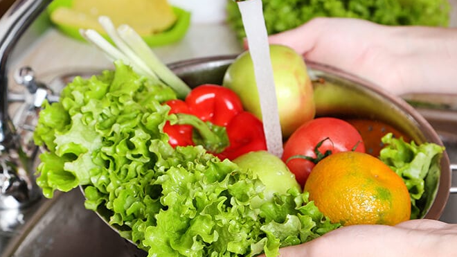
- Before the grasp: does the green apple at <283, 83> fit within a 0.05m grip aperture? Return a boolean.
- false
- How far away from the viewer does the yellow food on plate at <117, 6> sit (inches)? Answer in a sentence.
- The yellow food on plate at <117, 6> is at a depth of 49.1in.
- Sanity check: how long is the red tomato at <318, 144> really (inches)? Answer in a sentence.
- Judging from the image, the red tomato at <318, 144> is about 2.5in long.
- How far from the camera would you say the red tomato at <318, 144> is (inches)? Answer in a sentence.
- Seen from the camera, the red tomato at <318, 144> lies at a depth of 33.9in.
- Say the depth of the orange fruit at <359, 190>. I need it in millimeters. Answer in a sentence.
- The estimated depth of the orange fruit at <359, 190> from the camera is 788mm.
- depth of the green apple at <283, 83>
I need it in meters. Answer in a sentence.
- The range from the camera to the green apple at <283, 83> is 0.912m.
